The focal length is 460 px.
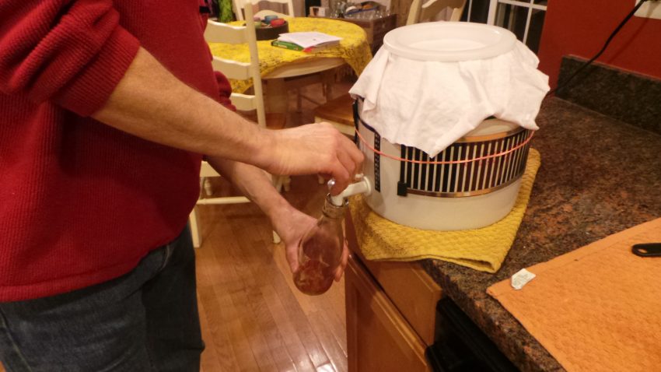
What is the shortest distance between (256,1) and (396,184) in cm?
272

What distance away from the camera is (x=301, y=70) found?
2.01 m

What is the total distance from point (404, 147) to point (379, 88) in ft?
0.29

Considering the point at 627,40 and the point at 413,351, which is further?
the point at 627,40

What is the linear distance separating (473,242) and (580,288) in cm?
14

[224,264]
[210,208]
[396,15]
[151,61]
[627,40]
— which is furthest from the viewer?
[396,15]

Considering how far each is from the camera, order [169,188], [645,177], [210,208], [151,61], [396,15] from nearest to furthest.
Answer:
[151,61], [169,188], [645,177], [210,208], [396,15]

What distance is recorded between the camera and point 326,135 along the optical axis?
60 centimetres

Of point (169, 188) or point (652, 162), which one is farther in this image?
point (652, 162)

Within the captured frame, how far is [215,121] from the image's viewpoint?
1.59ft

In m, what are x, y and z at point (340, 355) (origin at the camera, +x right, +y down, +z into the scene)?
(0.03, 0.55, 1.52)

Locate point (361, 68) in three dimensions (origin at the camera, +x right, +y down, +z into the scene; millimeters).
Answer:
(152, -566, 2246)

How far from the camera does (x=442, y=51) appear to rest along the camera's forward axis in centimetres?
58

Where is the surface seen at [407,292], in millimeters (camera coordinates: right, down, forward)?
(121, 166, 724)

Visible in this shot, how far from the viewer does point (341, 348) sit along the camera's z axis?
5.08 ft

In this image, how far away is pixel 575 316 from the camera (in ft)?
1.73

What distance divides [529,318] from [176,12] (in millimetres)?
578

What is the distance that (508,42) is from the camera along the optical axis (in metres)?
0.61

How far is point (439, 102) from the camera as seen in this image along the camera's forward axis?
1.84 ft

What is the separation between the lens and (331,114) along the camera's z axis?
6.92 ft

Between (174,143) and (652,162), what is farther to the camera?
(652,162)

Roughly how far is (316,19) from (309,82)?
1.27 ft

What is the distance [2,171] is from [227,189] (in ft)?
6.39
